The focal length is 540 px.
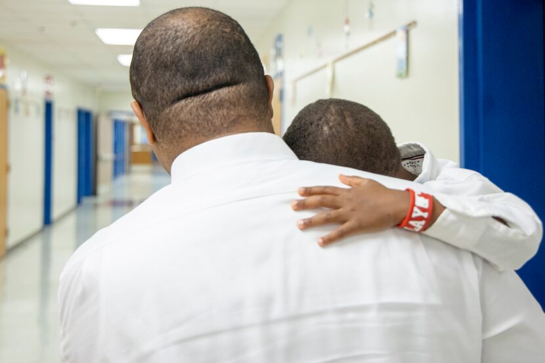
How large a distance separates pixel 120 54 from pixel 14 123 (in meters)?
2.43

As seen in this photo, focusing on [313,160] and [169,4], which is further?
[169,4]

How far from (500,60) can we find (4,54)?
21.1ft

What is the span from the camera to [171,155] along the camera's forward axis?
0.97 m

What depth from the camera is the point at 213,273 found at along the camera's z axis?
0.84 metres

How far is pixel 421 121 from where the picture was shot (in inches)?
108

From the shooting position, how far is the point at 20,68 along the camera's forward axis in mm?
7852

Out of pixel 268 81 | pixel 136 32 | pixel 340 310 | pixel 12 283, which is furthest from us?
pixel 136 32

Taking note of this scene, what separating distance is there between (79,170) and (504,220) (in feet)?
40.3

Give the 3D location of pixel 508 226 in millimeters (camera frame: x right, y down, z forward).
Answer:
(405, 77, 928)

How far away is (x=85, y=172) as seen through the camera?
13273 millimetres

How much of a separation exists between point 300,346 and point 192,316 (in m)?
0.17

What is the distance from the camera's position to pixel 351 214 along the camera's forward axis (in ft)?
2.79

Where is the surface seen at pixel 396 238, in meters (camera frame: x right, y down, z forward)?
(0.20, 0.09, 0.89)

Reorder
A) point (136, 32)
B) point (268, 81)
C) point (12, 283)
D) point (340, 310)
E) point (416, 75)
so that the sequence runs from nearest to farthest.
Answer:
1. point (340, 310)
2. point (268, 81)
3. point (416, 75)
4. point (12, 283)
5. point (136, 32)

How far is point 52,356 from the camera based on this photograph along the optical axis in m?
3.46

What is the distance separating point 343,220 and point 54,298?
447 centimetres

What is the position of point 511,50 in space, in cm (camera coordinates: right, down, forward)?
(100, -55, 227)

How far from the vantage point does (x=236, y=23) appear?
0.98 m

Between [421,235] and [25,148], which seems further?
[25,148]

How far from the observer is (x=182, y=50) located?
91 centimetres

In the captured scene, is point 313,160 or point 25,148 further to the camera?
point 25,148

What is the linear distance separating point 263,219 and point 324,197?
10 cm
